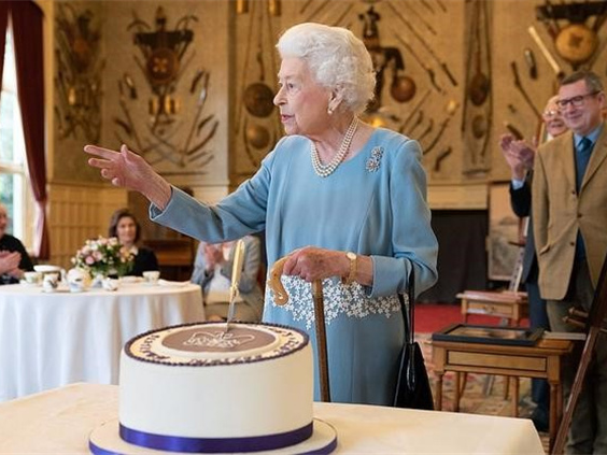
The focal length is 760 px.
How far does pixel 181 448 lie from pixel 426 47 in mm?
11816

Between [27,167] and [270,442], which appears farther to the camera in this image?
[27,167]

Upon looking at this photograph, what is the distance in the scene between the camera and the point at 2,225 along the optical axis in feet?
17.8

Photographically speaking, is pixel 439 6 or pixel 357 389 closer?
pixel 357 389

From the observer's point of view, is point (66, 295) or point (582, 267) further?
point (66, 295)

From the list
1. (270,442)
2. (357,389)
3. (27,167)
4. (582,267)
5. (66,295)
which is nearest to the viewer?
(270,442)

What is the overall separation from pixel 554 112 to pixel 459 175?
24.7ft

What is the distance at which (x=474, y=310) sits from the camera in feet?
18.8

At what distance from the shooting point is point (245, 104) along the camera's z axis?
12644 millimetres

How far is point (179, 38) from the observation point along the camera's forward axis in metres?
12.7

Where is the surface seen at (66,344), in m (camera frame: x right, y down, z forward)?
(-1.34, 0.66, 4.30)

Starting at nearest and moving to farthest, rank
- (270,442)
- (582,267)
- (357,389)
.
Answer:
(270,442), (357,389), (582,267)

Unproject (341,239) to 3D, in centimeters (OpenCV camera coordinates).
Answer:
(9, 3, 178)

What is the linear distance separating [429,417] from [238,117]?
11677 millimetres

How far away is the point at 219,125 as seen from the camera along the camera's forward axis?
12.5 metres

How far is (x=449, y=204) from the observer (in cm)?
1197

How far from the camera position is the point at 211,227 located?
1896 mm

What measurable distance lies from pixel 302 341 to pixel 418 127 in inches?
446

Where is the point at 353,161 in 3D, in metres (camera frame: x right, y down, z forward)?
(0.12, -0.16, 1.81)

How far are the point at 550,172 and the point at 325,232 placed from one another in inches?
89.0

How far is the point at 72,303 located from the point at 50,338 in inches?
9.0

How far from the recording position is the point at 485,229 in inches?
447

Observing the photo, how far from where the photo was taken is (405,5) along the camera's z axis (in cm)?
1232
